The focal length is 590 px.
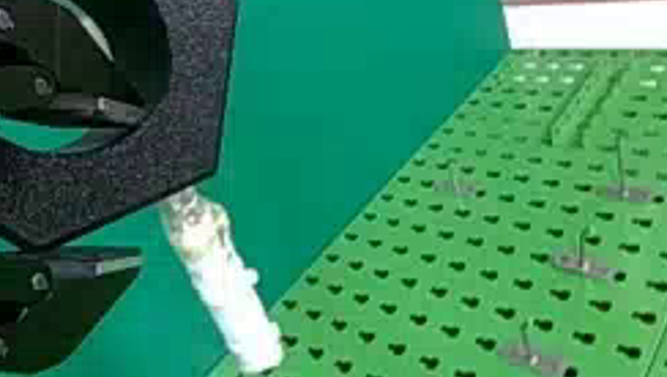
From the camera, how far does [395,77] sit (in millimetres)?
1010

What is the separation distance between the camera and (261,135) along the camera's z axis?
2.732 feet

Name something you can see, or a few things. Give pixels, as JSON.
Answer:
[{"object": "nut", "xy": [198, 28]}]

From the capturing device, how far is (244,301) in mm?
446

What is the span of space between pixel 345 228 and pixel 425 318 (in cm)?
24.4

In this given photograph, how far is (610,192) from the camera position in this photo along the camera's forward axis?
0.804 metres

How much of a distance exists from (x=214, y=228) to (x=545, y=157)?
66.6 centimetres

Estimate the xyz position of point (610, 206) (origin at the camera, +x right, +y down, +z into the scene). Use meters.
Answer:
(0.383, 0.024, 0.785)

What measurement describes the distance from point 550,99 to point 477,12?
0.242m

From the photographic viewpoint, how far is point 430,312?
755mm

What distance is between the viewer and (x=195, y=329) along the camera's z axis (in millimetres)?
789

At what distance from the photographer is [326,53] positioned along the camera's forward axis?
0.896 m

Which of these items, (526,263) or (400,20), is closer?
(526,263)

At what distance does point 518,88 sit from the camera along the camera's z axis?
112.7cm

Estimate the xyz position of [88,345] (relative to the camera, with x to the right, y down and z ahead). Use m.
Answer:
(-0.277, 0.180, 0.696)

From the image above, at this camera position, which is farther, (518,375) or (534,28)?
(534,28)

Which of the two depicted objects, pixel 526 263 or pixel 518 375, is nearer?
pixel 518 375

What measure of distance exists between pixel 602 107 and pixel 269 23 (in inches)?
22.60
